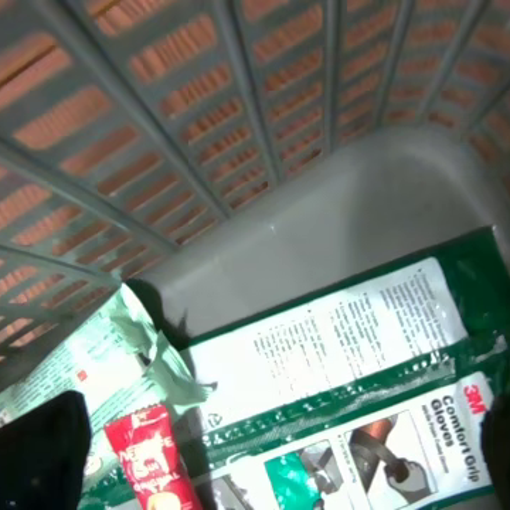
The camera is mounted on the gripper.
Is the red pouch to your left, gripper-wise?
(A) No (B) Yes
B
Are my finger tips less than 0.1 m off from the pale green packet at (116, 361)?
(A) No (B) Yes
A
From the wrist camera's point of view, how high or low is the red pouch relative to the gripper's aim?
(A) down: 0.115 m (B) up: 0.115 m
A
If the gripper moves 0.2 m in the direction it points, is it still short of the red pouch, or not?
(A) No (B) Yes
A
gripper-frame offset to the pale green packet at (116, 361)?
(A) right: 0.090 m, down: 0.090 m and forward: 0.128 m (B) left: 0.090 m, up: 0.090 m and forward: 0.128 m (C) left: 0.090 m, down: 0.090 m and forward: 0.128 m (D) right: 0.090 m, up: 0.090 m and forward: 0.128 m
C
